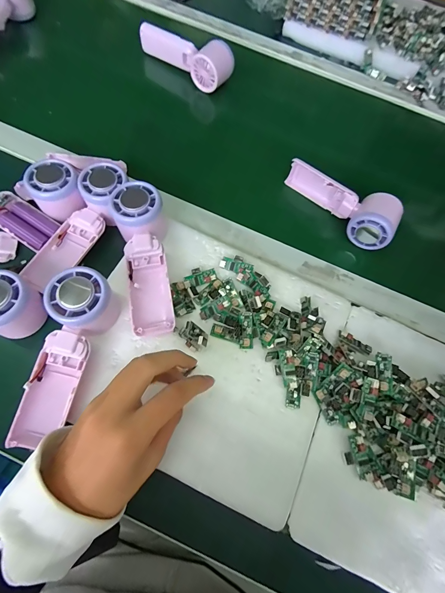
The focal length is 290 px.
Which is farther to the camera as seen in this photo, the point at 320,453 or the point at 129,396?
the point at 320,453

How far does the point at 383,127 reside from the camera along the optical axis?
2.357 feet

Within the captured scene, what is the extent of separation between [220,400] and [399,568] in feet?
0.706

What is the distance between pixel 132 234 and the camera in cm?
32.1

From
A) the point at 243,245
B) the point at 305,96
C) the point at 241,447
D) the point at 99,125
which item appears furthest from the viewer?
the point at 99,125

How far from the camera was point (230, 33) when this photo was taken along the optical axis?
571 mm

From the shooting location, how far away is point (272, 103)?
0.717 m

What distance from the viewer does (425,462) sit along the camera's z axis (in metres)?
0.273

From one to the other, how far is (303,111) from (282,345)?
674 millimetres

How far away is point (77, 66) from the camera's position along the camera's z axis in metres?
0.740

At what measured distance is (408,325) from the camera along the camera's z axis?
366mm

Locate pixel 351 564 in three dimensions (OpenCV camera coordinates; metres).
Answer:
(0.115, 0.239, 0.262)

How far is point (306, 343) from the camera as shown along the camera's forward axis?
316mm

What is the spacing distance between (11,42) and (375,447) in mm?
815

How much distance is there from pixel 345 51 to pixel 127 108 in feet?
2.211

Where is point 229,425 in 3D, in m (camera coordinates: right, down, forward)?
(0.007, 0.129, 0.292)

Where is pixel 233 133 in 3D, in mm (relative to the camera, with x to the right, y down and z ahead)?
(27, -417, 750)

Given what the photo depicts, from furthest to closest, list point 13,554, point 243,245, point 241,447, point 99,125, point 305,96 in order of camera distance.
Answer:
point 99,125, point 305,96, point 243,245, point 241,447, point 13,554

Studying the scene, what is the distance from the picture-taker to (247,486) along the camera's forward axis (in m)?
0.276

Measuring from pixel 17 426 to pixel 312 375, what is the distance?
28.1 centimetres

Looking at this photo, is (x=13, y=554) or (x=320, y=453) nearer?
(x=13, y=554)

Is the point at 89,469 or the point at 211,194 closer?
the point at 89,469

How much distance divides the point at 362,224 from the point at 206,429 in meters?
0.312
